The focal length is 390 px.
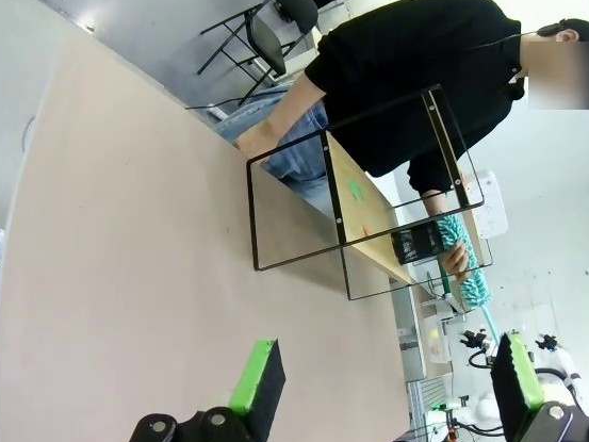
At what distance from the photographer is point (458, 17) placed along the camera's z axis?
0.785m

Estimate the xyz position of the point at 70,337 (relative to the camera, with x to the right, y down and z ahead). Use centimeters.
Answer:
(-25.9, 13.2, 38.2)

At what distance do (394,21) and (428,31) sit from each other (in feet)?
0.276

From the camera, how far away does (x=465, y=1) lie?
0.777 m

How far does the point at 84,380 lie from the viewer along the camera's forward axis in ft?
1.228

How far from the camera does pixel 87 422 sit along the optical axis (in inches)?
13.70

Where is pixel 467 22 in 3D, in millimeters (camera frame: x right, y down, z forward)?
(416, -481, 786)

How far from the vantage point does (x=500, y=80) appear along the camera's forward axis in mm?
858

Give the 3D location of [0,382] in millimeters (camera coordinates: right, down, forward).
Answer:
(-269, 145, 258)

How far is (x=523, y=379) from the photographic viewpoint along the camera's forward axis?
0.093m

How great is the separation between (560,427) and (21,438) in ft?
1.295

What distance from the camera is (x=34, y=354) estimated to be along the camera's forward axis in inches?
12.49

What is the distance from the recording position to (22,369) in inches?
11.54

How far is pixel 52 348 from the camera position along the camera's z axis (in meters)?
0.346
